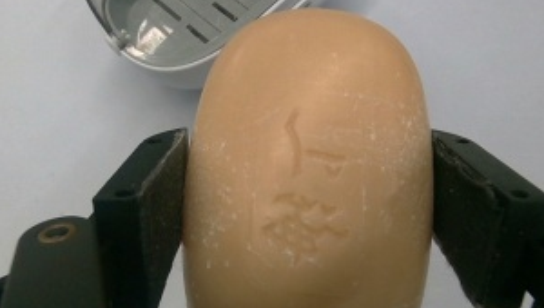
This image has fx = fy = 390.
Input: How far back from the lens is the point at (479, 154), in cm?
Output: 8.9 cm
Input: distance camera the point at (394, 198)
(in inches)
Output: 3.4 in
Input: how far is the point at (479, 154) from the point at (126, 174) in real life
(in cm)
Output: 7.8 cm
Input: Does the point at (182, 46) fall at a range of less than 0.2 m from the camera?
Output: Yes
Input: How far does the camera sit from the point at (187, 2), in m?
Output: 0.181 m
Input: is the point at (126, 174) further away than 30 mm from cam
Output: Yes
